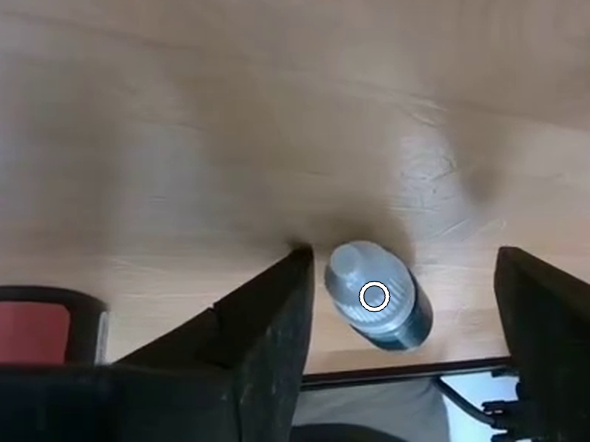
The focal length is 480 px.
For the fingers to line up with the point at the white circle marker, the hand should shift 5 mm to the left.
